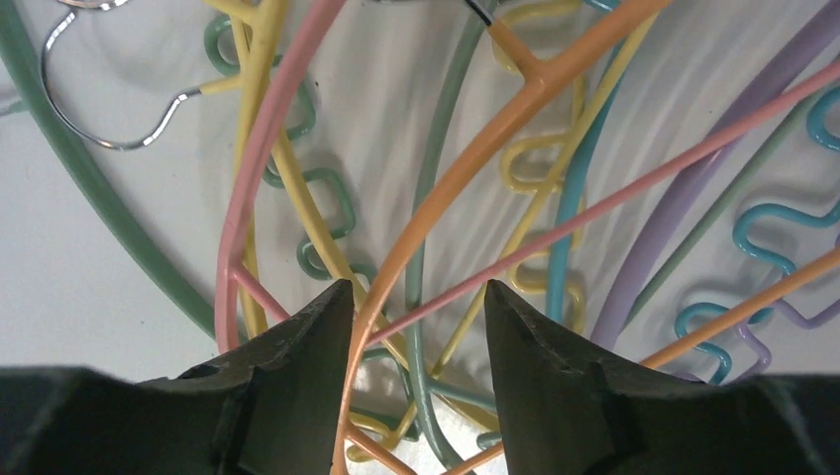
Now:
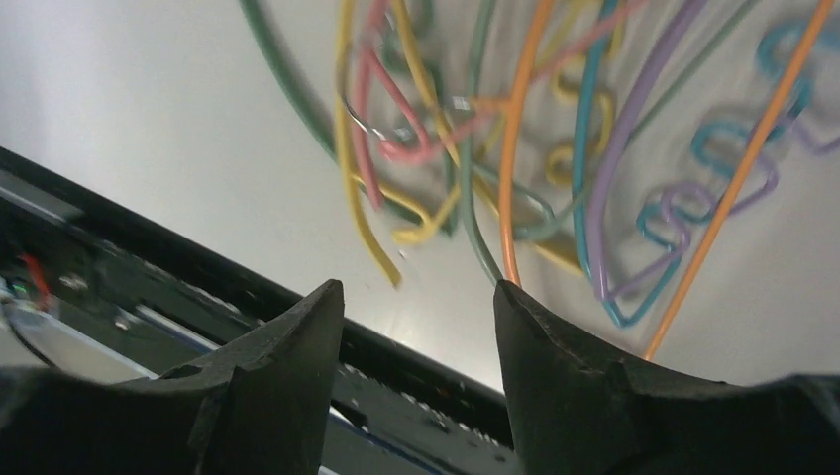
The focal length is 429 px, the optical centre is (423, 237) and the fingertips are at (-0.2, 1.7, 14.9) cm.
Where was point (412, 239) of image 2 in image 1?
[369, 455]
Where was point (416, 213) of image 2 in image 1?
[376, 431]
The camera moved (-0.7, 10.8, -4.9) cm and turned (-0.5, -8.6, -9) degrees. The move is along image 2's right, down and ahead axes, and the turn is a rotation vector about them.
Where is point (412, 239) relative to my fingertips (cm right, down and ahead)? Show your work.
In image 1: (369, 455)
Lens distortion: small
Corrected for the turn = (369, 455) rotated by (0.5, 8.6, 9) degrees = (401, 442)
Disparity in y = 442 - 239 = 203 px
Pixels from centre = 442 - 237 = 205 px
Depth = (focal length · move down - pixels from centre · move ahead) / disparity = (429 · 10.8 - 205 · (-4.9)) / 203 = (4633.2 - (-1004.5)) / 203 = 5637.7 / 203 = 27.8 cm
Right of the camera = (x - centre x) · depth / focal length = (412 - 423) · 27.8 / 429 = -0.7 cm
Down from the camera = (y - centre y) · depth / focal length = (239 - 237) · 27.8 / 429 = 0.1 cm
From the fingertips = (right, down, depth) - fingertips = (-0.7, 0.1, 27.8) - (-0.2, 1.7, 14.9) = (-0.5, -1.6, 12.9) cm
Between the fingers? no
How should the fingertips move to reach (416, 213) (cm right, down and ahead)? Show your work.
In image 1: (376, 431)
Lens distortion: small
Corrected for the turn = (376, 431) rotated by (0.5, 8.6, 9) degrees = (411, 420)
Disparity in y = 420 - 213 = 207 px
Pixels from centre = 420 - 237 = 183 px
Depth = (focal length · move down - pixels from centre · move ahead) / disparity = (429 · 10.8 - 183 · (-4.9)) / 207 = (4633.2 - (-896.7)) / 207 = 5529.9 / 207 = 26.7 cm
Right of the camera = (x - centre x) · depth / focal length = (416 - 423) · 26.7 / 429 = -0.4 cm
Down from the camera = (y - centre y) · depth / focal length = (213 - 237) · 26.7 / 429 = -1.5 cm
From the fingertips = (right, down, depth) - fingertips = (-0.4, -1.5, 26.7) - (-0.2, 1.7, 14.9) = (-0.2, -3.2, 11.8) cm
Between the fingers? no
